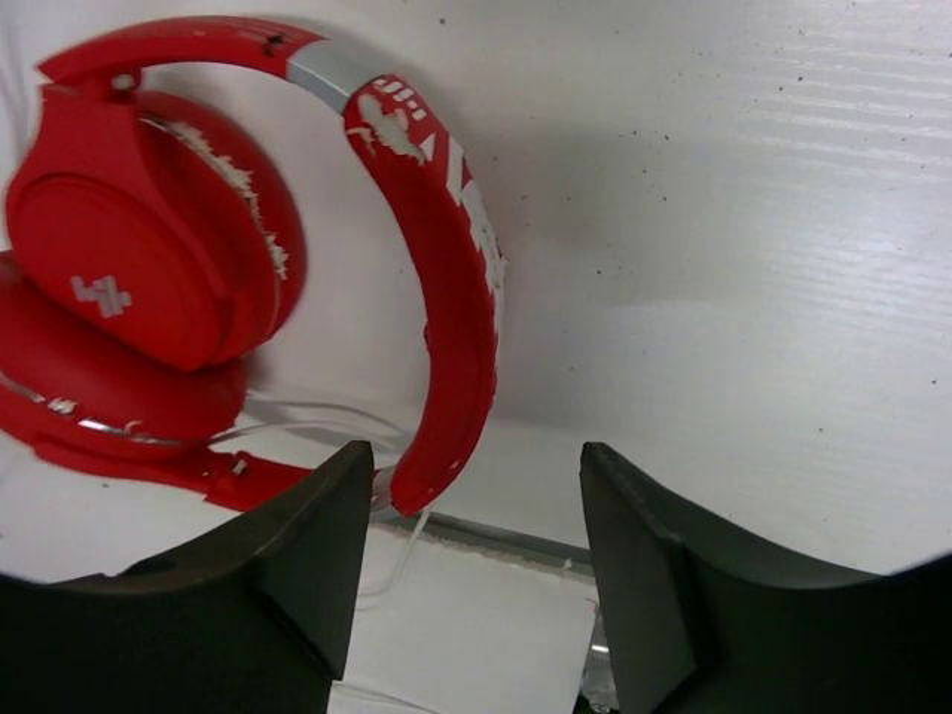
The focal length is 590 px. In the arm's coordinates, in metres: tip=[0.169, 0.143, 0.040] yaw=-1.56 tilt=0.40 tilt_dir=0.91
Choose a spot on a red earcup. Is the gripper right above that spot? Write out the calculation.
Red earcup: at (67, 375)
Spot straight below the gripper: (531, 334)
Error right in the image ~ -0.123 m
Error up in the image ~ 0.003 m
Image right, in the arm's axes = (cos(yaw), sin(yaw)) = (cos(-1.56), sin(-1.56)) = (0.011, -1.000)
Image up, in the arm's axes = (-sin(yaw), cos(yaw)) = (1.000, 0.011)
Move = error right * image right + error up * image up = -0.123 * (0.011, -1.000) + 0.003 * (1.000, 0.011) = (0.002, 0.123) m
Goal = tip + move = (0.169, 0.143) + (0.002, 0.123) = (0.171, 0.266) m
Length of the move = sqrt(0.002**2 + 0.123**2) = 0.123 m
Lined up (within 0.02 m)? 0.123 >= 0.02, so no
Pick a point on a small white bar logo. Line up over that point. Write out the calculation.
Small white bar logo: at (104, 290)
Spot straight below the gripper: (531, 334)
Error right in the image ~ -0.114 m
Error up in the image ~ 0.025 m
Image right, in the arm's axes = (cos(yaw), sin(yaw)) = (cos(-1.56), sin(-1.56)) = (0.011, -1.000)
Image up, in the arm's axes = (-sin(yaw), cos(yaw)) = (1.000, 0.011)
Move = error right * image right + error up * image up = -0.114 * (0.011, -1.000) + 0.025 * (1.000, 0.011) = (0.024, 0.114) m
Goal = tip + move = (0.169, 0.143) + (0.024, 0.114) = (0.193, 0.257) m
Length of the move = sqrt(0.024**2 + 0.114**2) = 0.116 m
Already lined up (within 0.02 m)? 0.116 >= 0.02, so no
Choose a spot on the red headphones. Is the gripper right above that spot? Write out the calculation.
Red headphones: at (156, 261)
Spot straight below the gripper: (531, 334)
Error right in the image ~ -0.096 m
Error up in the image ~ 0.035 m
Image right, in the arm's axes = (cos(yaw), sin(yaw)) = (cos(-1.56), sin(-1.56)) = (0.011, -1.000)
Image up, in the arm's axes = (-sin(yaw), cos(yaw)) = (1.000, 0.011)
Move = error right * image right + error up * image up = -0.096 * (0.011, -1.000) + 0.035 * (1.000, 0.011) = (0.034, 0.096) m
Goal = tip + move = (0.169, 0.143) + (0.034, 0.096) = (0.203, 0.239) m
Length of the move = sqrt(0.034**2 + 0.096**2) = 0.102 m
Lined up (within 0.02 m)? 0.102 >= 0.02, so no
